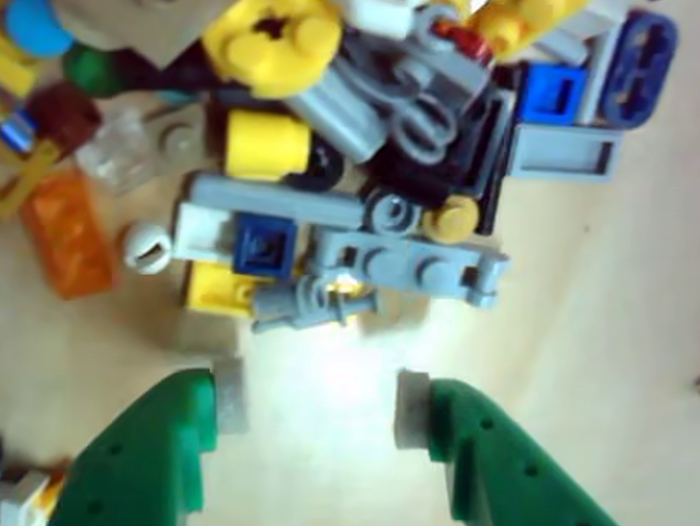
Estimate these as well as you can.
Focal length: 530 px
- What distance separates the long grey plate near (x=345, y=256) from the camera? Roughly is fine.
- 0.09 m.
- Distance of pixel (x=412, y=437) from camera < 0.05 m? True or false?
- False
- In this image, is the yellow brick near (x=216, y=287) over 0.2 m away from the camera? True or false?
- False
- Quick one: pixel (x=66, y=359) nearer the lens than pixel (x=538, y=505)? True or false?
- False
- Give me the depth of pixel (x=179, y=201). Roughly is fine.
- Depth: 0.09 m.
